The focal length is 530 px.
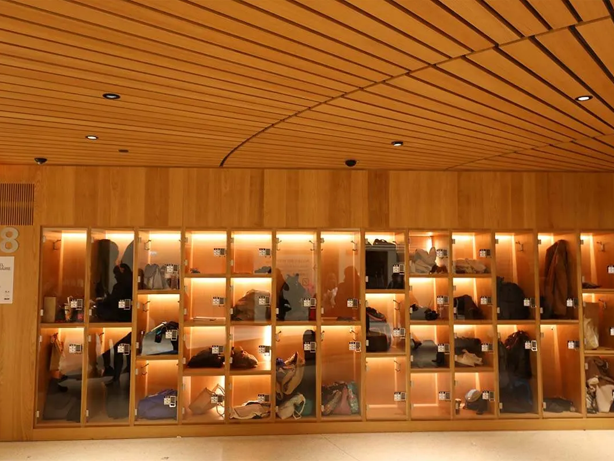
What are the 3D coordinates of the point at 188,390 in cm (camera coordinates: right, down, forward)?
(-132, 179, 593)

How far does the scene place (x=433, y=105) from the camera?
149 inches

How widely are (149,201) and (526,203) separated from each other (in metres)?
4.39

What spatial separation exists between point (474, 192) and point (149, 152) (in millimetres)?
3716

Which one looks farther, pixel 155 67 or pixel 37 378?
pixel 37 378

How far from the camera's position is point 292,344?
240 inches

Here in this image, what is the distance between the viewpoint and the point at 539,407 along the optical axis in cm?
612

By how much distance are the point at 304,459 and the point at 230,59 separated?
3.79 meters

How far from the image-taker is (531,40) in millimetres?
2717

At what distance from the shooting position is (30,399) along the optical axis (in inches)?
221

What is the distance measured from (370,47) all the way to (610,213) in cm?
495

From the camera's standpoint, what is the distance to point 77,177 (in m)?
5.89

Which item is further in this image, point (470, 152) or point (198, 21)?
point (470, 152)

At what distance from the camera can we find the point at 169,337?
590cm

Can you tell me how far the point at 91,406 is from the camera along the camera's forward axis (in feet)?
18.9

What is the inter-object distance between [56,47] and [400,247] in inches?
174

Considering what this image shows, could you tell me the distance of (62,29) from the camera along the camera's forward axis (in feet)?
8.30

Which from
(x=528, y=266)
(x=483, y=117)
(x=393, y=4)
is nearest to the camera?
(x=393, y=4)

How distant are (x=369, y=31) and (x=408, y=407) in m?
4.62

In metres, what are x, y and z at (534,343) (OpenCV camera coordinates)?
(2.63, 1.30, 6.21)

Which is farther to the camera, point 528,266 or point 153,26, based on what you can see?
point 528,266

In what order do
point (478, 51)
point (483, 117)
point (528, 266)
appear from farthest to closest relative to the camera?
point (528, 266) → point (483, 117) → point (478, 51)

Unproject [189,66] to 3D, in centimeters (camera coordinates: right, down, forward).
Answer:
(-67, -94, 302)
